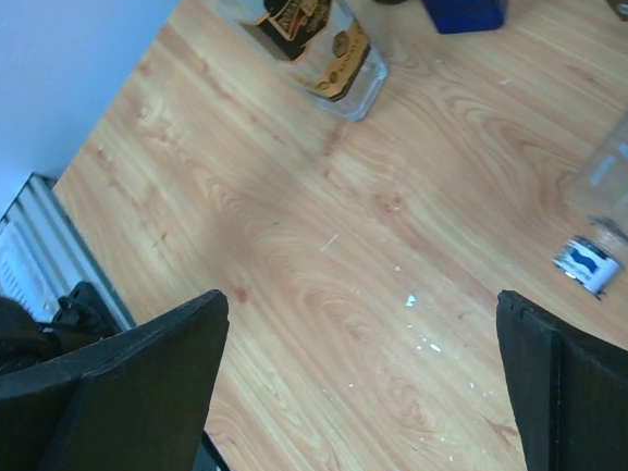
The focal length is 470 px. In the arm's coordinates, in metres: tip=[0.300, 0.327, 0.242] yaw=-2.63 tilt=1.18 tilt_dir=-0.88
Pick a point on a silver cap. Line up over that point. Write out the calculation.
Silver cap: at (585, 262)
Spot straight below the gripper: (491, 343)
Error right in the image: about 0.068 m
Error up in the image: about 0.036 m
Image right, in the arm's axes = (cos(yaw), sin(yaw)) = (cos(-2.63), sin(-2.63)) = (-0.872, -0.490)
Image up, in the arm's axes = (-sin(yaw), cos(yaw)) = (0.490, -0.872)
Move = error right * image right + error up * image up = 0.068 * (-0.872, -0.490) + 0.036 * (0.490, -0.872) = (-0.042, -0.065) m
Goal = tip + move = (0.300, 0.327) + (-0.042, -0.065) = (0.258, 0.262) m
Length of the move = sqrt((-0.042)^2 + (-0.065)^2) = 0.077 m
Already lined up (within 0.02 m)? 0.077 >= 0.02, so no
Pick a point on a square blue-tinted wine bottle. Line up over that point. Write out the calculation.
Square blue-tinted wine bottle: at (466, 4)
Spot straight below the gripper: (491, 343)
Error right in the image: about 0.006 m, ignoring height (the point only appears left of the landing spot because of the viewpoint)
Error up in the image: about 0.256 m
Image right, in the arm's axes = (cos(yaw), sin(yaw)) = (cos(-2.63), sin(-2.63)) = (-0.872, -0.490)
Image up, in the arm's axes = (-sin(yaw), cos(yaw)) = (0.490, -0.872)
Move = error right * image right + error up * image up = 0.006 * (-0.872, -0.490) + 0.256 * (0.490, -0.872) = (0.120, -0.226) m
Goal = tip + move = (0.300, 0.327) + (0.120, -0.226) = (0.420, 0.101) m
Length of the move = sqrt(0.120^2 + (-0.226)^2) = 0.256 m
Already lined up (within 0.02 m)? 0.256 >= 0.02, so no
